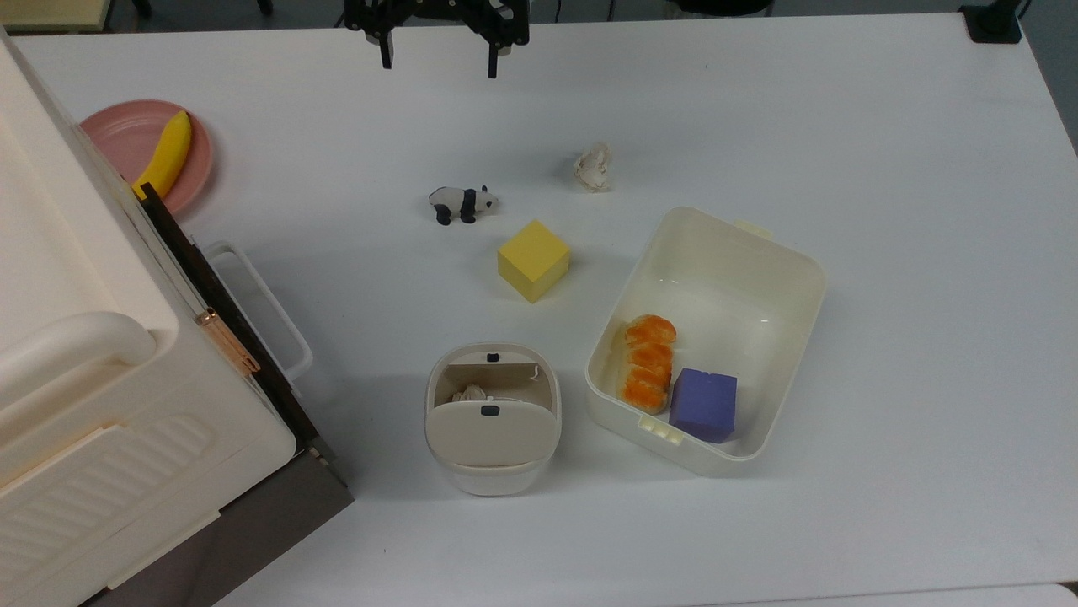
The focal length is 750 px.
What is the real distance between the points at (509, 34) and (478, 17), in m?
0.034
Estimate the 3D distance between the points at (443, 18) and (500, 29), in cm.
5.0
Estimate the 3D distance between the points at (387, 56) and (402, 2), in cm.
7.0
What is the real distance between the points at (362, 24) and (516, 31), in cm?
12.8
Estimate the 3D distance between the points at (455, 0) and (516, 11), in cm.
5.0
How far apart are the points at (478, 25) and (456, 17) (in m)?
0.019
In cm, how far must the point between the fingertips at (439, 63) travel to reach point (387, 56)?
4.6
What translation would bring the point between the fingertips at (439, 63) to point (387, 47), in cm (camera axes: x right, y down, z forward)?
-4.1, -0.6, -2.4
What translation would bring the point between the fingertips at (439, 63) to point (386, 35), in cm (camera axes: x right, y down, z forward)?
-4.0, -1.2, -3.5
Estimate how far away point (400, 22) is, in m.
0.606
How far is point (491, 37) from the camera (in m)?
0.624
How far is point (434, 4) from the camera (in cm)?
59.5
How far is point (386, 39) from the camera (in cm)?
63.7
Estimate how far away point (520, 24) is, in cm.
61.0
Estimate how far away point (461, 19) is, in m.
0.601
